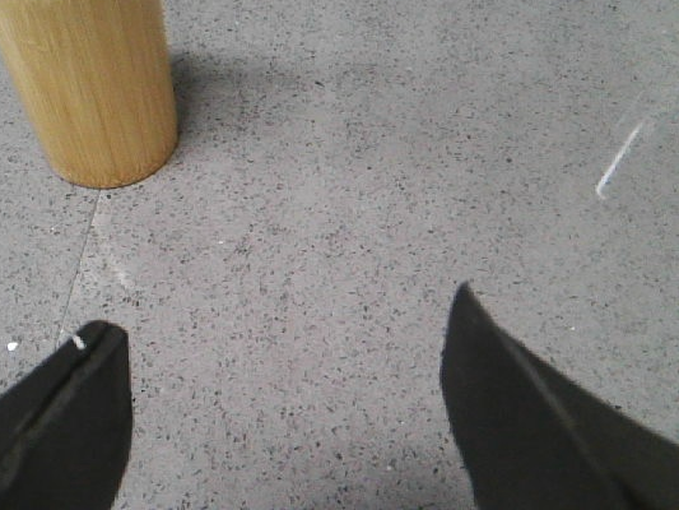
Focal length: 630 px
From the wrist camera view, how far is the cup from the fingertips?

0.199 m

